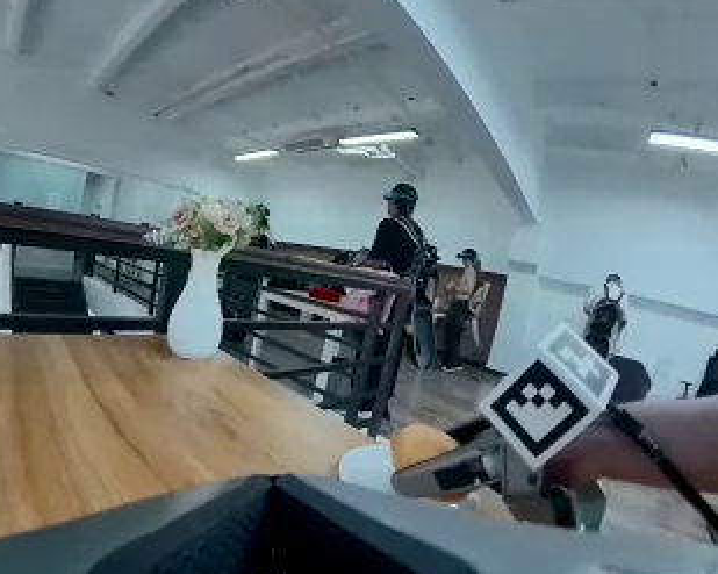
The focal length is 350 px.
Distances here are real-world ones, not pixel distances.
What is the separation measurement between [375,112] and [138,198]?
435.3 cm

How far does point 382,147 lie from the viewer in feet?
15.629

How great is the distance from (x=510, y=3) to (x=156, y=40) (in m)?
4.019

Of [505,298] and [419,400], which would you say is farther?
[505,298]

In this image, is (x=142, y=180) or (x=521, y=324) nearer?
(x=521, y=324)

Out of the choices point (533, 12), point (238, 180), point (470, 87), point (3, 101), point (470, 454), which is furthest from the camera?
point (238, 180)

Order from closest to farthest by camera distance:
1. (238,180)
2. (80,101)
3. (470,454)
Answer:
1. (470,454)
2. (80,101)
3. (238,180)

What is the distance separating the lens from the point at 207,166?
6131 mm

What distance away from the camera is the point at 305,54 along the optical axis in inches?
139.66

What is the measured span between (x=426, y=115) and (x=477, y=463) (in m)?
4.830

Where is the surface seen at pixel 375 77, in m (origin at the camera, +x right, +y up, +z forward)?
(0.284, 2.415, 3.845)

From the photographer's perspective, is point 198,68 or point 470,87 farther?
point 198,68

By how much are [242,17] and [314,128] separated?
2.227 metres

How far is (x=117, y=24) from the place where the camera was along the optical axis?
3191 mm

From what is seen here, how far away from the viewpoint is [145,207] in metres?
5.559

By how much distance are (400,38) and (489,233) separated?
381.7 centimetres

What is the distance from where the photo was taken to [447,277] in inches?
206.40

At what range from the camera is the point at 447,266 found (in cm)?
525.4

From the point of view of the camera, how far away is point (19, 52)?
3274 millimetres

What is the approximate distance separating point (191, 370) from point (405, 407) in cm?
263.2

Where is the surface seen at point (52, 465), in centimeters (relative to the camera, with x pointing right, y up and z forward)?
(-25.2, -15.9, 20.5)

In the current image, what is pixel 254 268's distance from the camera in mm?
966

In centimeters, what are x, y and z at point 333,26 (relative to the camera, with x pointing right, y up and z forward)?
(-12.5, 263.9, 315.5)
